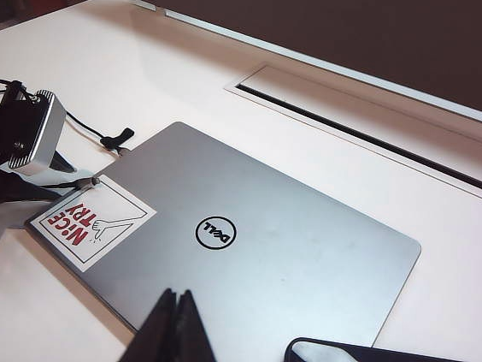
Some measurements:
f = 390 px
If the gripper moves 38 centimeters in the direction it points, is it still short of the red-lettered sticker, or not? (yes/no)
no
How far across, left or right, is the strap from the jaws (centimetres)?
left 13.7
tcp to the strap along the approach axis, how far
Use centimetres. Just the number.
38.0
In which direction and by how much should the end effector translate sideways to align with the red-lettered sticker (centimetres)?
left 12.2
